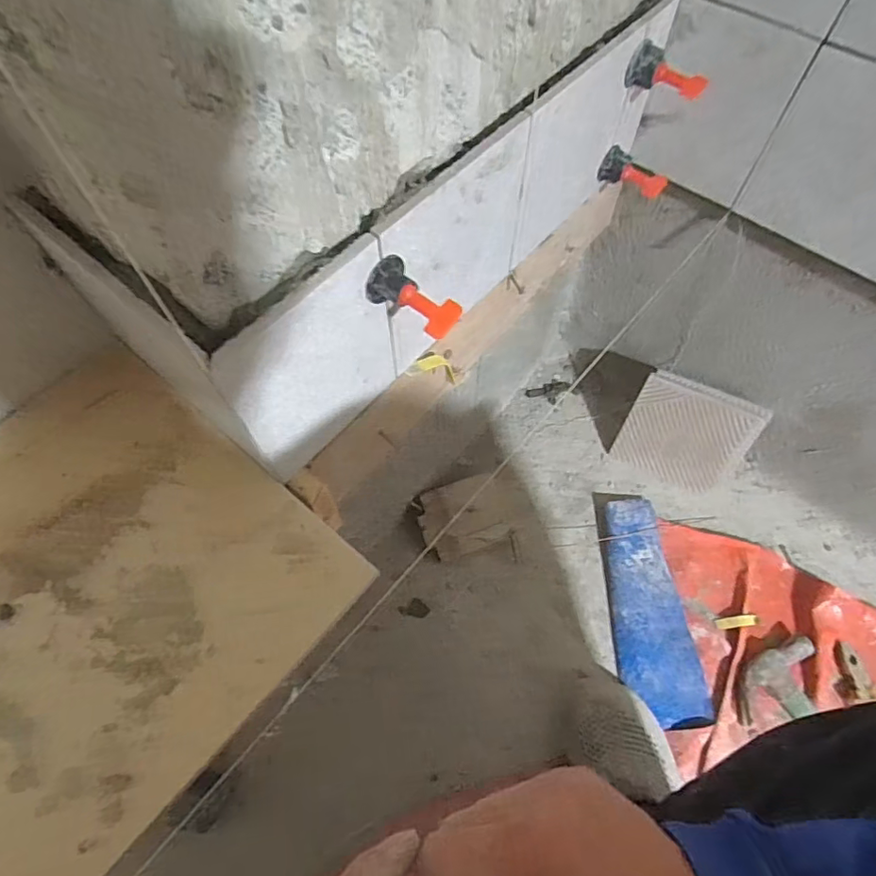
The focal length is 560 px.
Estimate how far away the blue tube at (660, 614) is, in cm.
72.4
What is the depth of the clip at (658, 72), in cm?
44.6
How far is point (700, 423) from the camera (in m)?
0.761
